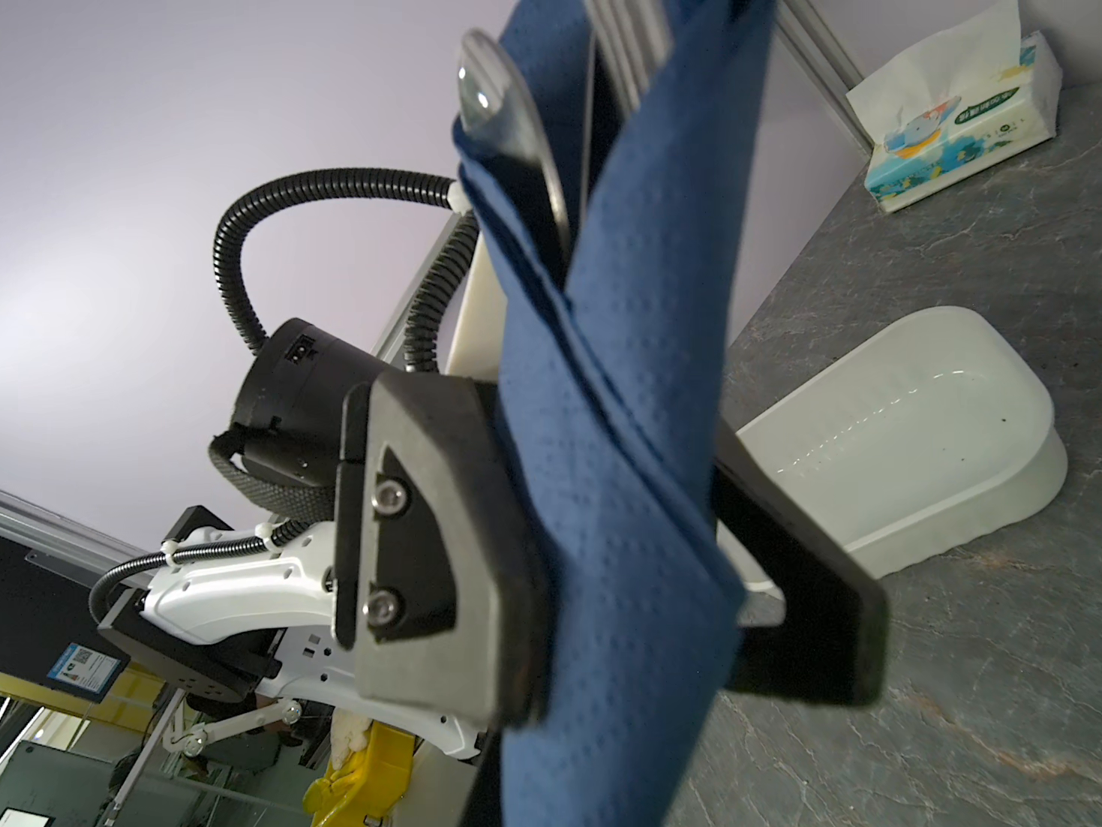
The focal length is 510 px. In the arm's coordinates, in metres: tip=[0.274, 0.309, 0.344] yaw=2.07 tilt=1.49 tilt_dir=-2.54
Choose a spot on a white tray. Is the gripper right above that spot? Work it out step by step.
White tray: at (918, 436)
Spot straight below the gripper: (548, 721)
Error right in the image ≈ 0.076 m
Error up in the image ≈ 0.289 m
Image right, in the arm's axes = (cos(yaw), sin(yaw)) = (cos(2.07), sin(2.07)) = (-0.479, 0.878)
Image up, in the arm's axes = (-sin(yaw), cos(yaw)) = (-0.878, -0.479)
Move = error right · image right + error up · image up = 0.076 · (-0.479, 0.878) + 0.289 · (-0.878, -0.479) = (-0.290, -0.072) m
New position = tip + move = (0.274, 0.309) + (-0.290, -0.072) = (-0.016, 0.237) m
Length of the move = √((-0.290)² + (-0.072)²) = 0.299 m
Lined up (within 0.02 m)? 0.299 ≥ 0.02, so no
